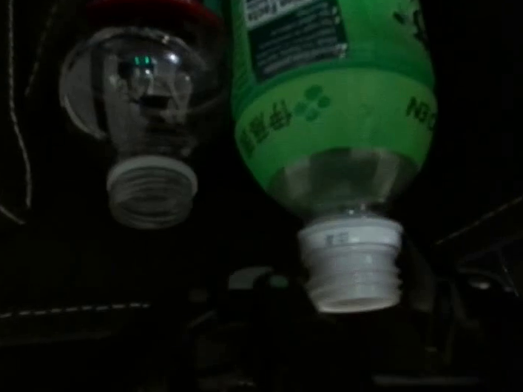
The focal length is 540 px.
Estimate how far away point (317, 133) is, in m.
0.15
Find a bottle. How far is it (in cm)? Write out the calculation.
Position in the image: (334, 78)
Edges: (236, 123), (435, 119)
Apparent span = sqrt((435 - 236)^2 + (123 - 119)^2) = 199 px
Real span ≈ 5.6 cm
Depth = focal length * real span / apparent span = 540 * 5.6 / 199 = 15.2 cm
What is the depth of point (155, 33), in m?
0.17
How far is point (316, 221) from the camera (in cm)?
15.4
